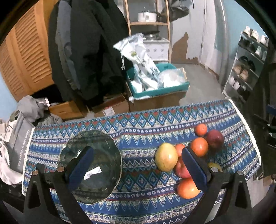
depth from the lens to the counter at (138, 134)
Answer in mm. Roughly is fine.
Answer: 355
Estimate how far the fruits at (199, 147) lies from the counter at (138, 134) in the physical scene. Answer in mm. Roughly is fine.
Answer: 207
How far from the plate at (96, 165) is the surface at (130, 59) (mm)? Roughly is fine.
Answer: 499
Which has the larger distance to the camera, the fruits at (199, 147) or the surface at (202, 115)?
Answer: surface at (202, 115)
